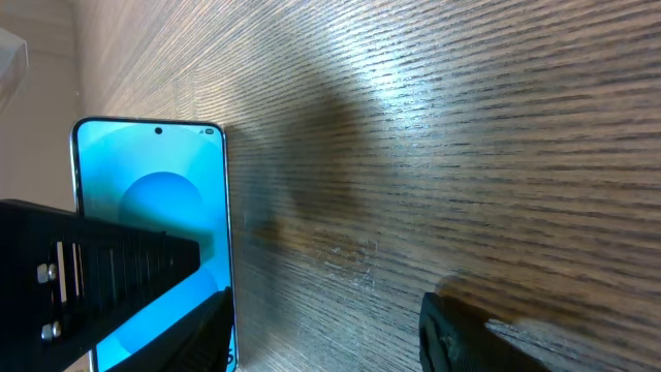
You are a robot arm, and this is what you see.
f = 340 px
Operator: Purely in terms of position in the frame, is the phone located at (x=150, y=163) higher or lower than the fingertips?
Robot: higher
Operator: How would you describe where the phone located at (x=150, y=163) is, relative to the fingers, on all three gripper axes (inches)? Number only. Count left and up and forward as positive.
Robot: +3.3, +0.6, +3.0
